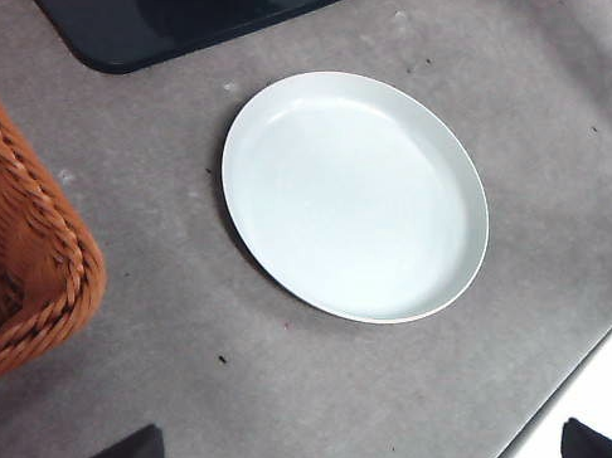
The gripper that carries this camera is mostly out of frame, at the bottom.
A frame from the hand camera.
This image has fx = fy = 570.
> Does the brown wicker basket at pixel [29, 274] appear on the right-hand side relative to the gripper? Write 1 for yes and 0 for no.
0
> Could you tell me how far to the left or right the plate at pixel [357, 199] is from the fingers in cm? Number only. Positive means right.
-0.6
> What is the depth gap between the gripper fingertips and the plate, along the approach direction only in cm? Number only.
28.7
